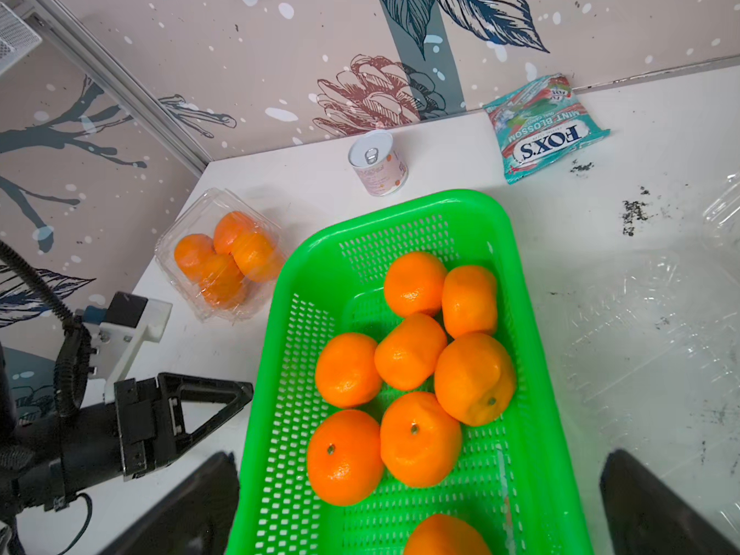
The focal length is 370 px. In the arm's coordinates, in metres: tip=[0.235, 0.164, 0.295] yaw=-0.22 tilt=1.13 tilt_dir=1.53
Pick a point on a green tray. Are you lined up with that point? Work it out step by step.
Green tray: at (299, 545)
Going straight down, the gripper lands at: (535, 523)
Gap right in the picture: about -0.190 m
Gap up in the picture: about -0.015 m
Picture right, in the arm's axes = (cos(yaw), sin(yaw)) = (cos(-0.22), sin(-0.22)) = (0.976, -0.218)
Picture up, in the arm's axes = (-sin(yaw), cos(yaw)) = (0.218, 0.976)
Move = gap right * picture right + gap up * picture up = -0.190 * (0.976, -0.218) + (-0.015) * (0.218, 0.976) = (-0.189, 0.027) m
Target = tip + move = (0.235, 0.164) + (-0.189, 0.027) = (0.046, 0.191) m
Length of the move = sqrt((-0.189)^2 + 0.027^2) = 0.191 m
Lined up (within 0.02 m)? 0.191 >= 0.02, so no
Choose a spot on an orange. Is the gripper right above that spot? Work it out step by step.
Orange: at (346, 467)
Going straight down, the gripper lands at: (535, 523)
Gap right in the picture: about -0.140 m
Gap up in the picture: about 0.034 m
Picture right, in the arm's axes = (cos(yaw), sin(yaw)) = (cos(-0.22), sin(-0.22)) = (0.976, -0.218)
Picture up, in the arm's axes = (-sin(yaw), cos(yaw)) = (0.218, 0.976)
Move = gap right * picture right + gap up * picture up = -0.140 * (0.976, -0.218) + 0.034 * (0.218, 0.976) = (-0.129, 0.064) m
Target = tip + move = (0.235, 0.164) + (-0.129, 0.064) = (0.106, 0.228) m
Length of the move = sqrt((-0.129)^2 + 0.064^2) = 0.144 m
Lined up (within 0.02 m)? 0.144 >= 0.02, so no
